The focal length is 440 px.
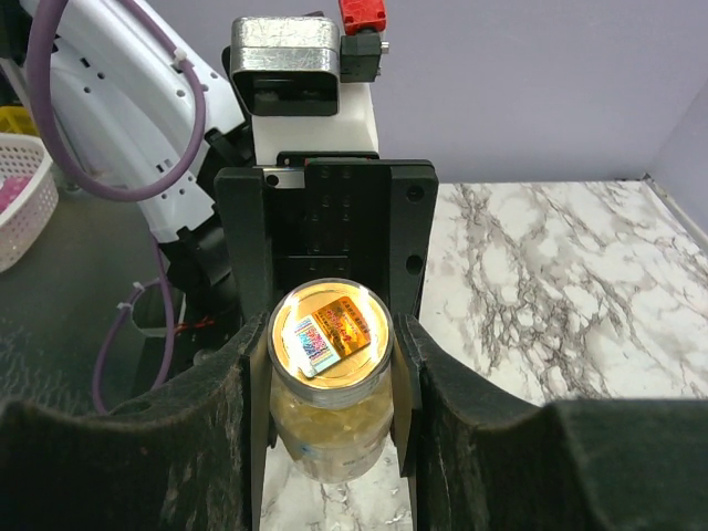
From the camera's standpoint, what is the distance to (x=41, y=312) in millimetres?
542

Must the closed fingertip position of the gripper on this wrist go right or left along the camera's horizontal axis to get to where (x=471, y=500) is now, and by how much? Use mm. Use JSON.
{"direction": "right", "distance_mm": 23}

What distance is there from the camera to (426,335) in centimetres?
11.9

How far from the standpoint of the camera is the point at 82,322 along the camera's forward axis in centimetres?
53.5

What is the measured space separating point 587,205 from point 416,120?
33.2cm

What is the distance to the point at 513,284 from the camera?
619 mm

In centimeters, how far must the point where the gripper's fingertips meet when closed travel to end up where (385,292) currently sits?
6.9

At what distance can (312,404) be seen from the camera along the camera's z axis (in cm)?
13.6

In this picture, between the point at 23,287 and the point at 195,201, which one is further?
the point at 23,287

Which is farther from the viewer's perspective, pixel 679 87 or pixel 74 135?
pixel 679 87

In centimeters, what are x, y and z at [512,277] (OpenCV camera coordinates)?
(22.6, 1.4, 62.8)

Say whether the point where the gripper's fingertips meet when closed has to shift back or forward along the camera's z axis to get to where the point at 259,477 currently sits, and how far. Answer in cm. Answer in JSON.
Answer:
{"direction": "back", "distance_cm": 4.0}

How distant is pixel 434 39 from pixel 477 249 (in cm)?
31.3

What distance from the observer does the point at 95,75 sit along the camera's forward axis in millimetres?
367

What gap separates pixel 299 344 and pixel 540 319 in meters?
0.522

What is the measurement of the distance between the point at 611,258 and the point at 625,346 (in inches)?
6.48

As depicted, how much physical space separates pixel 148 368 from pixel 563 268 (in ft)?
1.901

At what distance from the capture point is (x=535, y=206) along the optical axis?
0.737 m

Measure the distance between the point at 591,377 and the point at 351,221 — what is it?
452mm

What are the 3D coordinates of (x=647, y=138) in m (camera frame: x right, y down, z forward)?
(0.536, -0.237, 0.791)

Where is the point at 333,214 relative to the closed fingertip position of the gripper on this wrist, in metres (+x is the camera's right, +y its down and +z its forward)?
(-0.004, -0.044, 0.065)

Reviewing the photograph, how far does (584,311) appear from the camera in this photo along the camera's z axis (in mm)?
594

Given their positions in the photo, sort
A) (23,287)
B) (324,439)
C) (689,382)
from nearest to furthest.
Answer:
1. (324,439)
2. (689,382)
3. (23,287)

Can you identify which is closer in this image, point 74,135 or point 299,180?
point 299,180

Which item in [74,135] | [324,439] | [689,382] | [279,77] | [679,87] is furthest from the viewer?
[679,87]

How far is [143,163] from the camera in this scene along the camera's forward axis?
401 millimetres

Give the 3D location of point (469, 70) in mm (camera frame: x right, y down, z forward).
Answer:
(174, -302, 663)
